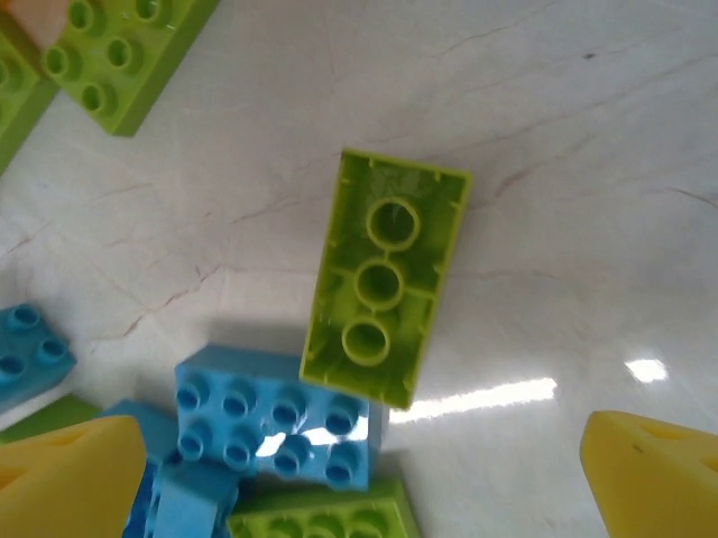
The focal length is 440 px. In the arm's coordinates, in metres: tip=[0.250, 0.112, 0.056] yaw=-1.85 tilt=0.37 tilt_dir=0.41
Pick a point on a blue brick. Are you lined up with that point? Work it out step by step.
Blue brick: pixel (275, 420)
Spot straight below the gripper: (383, 384)
Gap right in the image: about -0.031 m
Gap up in the image: about -0.014 m
Image right, in the arm's axes = (cos(yaw), sin(yaw)) = (cos(-1.85), sin(-1.85)) = (-0.276, -0.961)
Image up, in the arm's axes = (-sin(yaw), cos(yaw)) = (0.961, -0.276)
Move = gap right * image right + gap up * image up = -0.031 * (-0.276, -0.961) + (-0.014) * (0.961, -0.276) = (-0.005, 0.034) m
Goal = tip + move = (0.250, 0.112) + (-0.005, 0.034) = (0.245, 0.146) m
Length of the move = sqrt((-0.005)^2 + 0.034^2) = 0.034 m
Lined up (within 0.02 m)? 0.034 >= 0.02, so no
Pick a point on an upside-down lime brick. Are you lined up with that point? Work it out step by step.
Upside-down lime brick: pixel (387, 275)
Spot straight below the gripper: (383, 384)
Gap right in the image: about 0.001 m
Gap up in the image: about 0.029 m
Image right, in the arm's axes = (cos(yaw), sin(yaw)) = (cos(-1.85), sin(-1.85)) = (-0.276, -0.961)
Image up, in the arm's axes = (-sin(yaw), cos(yaw)) = (0.961, -0.276)
Move = gap right * image right + gap up * image up = 0.001 * (-0.276, -0.961) + 0.029 * (0.961, -0.276) = (0.028, -0.009) m
Goal = tip + move = (0.250, 0.112) + (0.028, -0.009) = (0.278, 0.103) m
Length of the move = sqrt(0.028^2 + (-0.009)^2) = 0.029 m
Lined up (within 0.02 m)? 0.029 >= 0.02, so no
